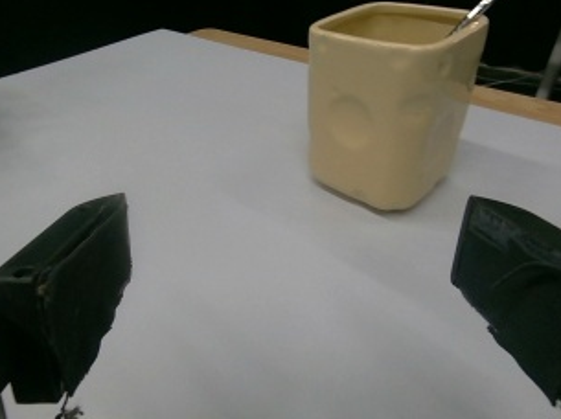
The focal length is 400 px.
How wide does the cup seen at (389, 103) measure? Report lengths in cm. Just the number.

9.5

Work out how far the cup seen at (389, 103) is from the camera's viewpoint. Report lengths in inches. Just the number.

8.4

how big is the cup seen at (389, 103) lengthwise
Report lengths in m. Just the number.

0.135

